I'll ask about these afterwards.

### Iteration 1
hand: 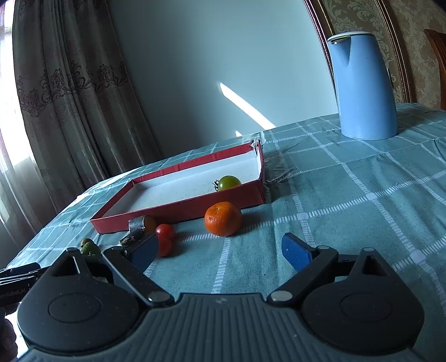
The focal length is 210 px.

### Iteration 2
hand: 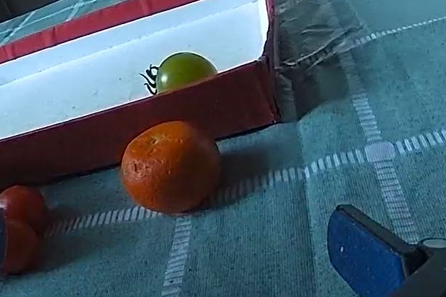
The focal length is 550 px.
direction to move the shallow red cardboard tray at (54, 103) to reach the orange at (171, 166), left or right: right
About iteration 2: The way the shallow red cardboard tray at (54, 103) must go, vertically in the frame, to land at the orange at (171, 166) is down.
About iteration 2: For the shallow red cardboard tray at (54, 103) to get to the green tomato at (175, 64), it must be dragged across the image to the right.
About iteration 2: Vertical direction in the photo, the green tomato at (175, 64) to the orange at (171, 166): down.
